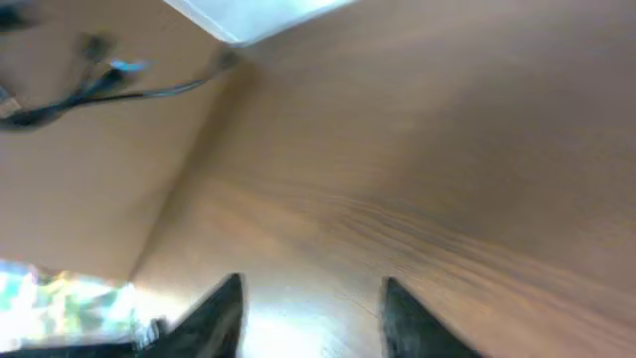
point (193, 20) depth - 974mm
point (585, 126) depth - 254mm
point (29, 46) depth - 768mm
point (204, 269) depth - 636mm
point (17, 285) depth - 1950mm
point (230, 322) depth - 79mm
